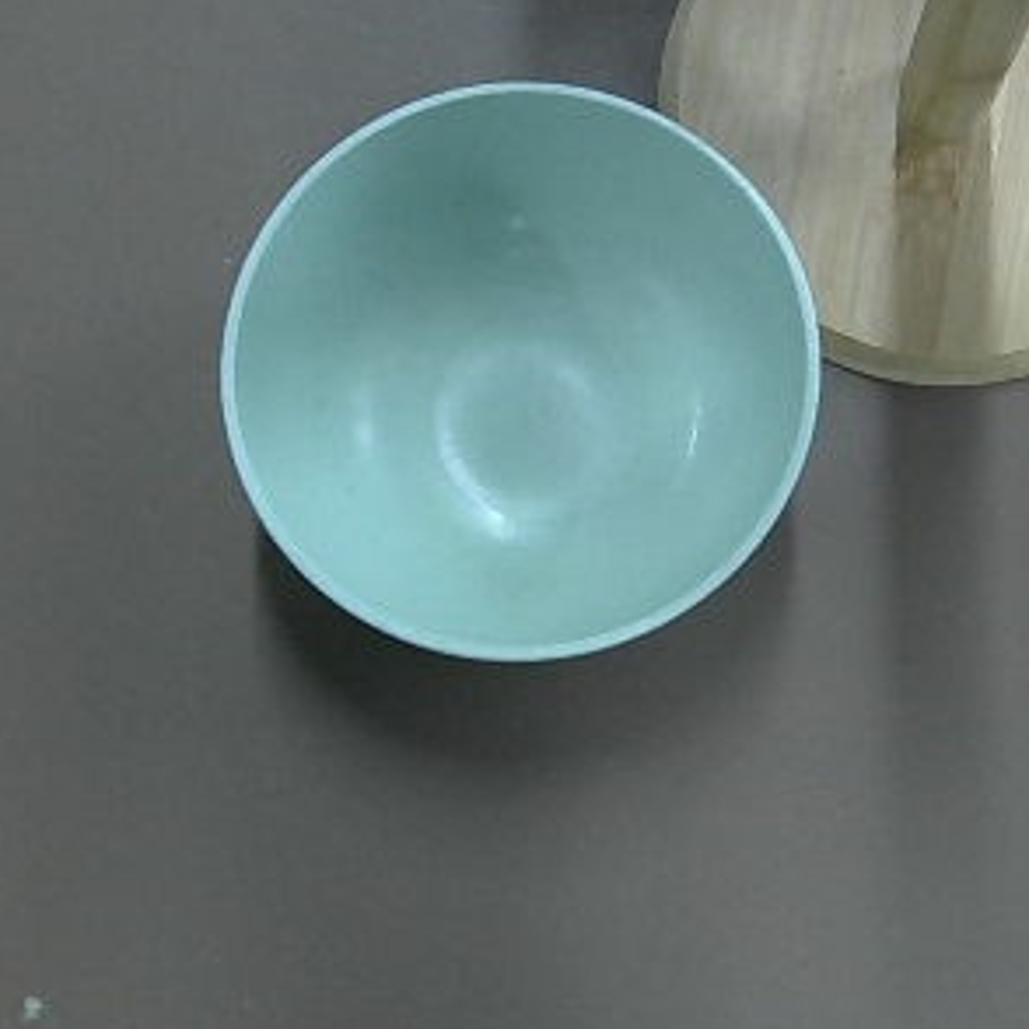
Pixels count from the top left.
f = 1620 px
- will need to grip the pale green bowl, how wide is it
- 13.4cm
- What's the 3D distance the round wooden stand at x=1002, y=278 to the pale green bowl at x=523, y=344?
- 12.6cm
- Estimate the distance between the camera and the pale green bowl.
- 41.8cm
